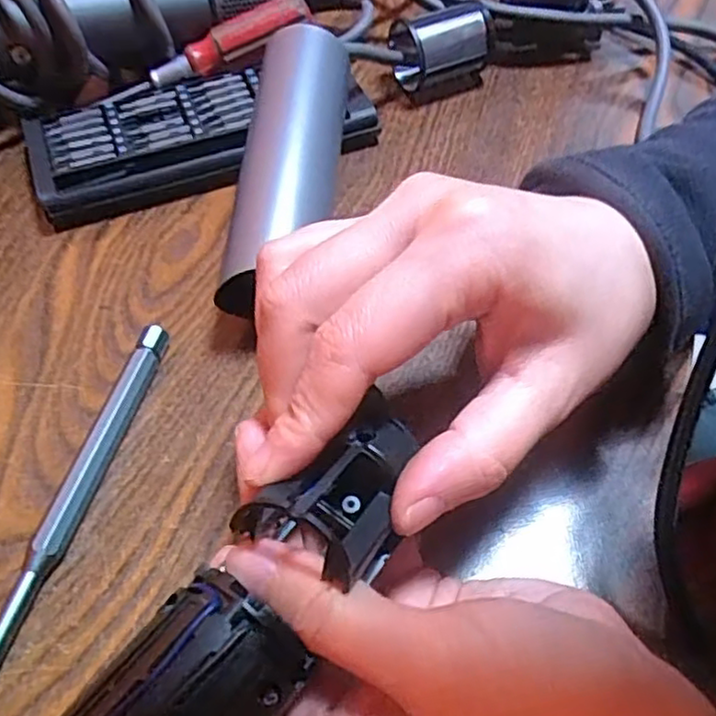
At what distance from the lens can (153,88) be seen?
1.108 feet

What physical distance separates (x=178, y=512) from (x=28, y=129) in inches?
8.27

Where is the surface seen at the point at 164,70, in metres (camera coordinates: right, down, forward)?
(-0.094, -0.139, 0.339)

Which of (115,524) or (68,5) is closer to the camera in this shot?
(115,524)

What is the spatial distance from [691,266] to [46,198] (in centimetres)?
25.3

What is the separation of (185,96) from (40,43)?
66mm

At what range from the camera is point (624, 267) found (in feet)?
0.57

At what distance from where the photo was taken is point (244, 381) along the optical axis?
0.26m

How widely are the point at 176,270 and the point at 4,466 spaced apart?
10.3 centimetres

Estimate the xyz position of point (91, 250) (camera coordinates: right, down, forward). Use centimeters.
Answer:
(-11.5, -4.6, 29.5)

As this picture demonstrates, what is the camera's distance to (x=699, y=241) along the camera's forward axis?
187 millimetres

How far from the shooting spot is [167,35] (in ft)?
1.12

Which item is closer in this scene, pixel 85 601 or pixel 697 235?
pixel 697 235

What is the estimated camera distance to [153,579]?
0.691 ft

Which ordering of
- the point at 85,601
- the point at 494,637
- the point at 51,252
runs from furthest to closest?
the point at 51,252, the point at 85,601, the point at 494,637

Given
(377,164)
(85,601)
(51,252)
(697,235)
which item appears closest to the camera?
(697,235)

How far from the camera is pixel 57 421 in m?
0.25

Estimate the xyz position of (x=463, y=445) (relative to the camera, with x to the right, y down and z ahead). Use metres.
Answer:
(0.025, 0.021, 0.157)

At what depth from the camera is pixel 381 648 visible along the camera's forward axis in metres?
0.13

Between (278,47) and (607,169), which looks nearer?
(607,169)

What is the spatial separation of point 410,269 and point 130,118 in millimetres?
233

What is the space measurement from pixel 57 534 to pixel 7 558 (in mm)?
21

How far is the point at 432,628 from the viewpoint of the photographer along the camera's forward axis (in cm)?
13.5
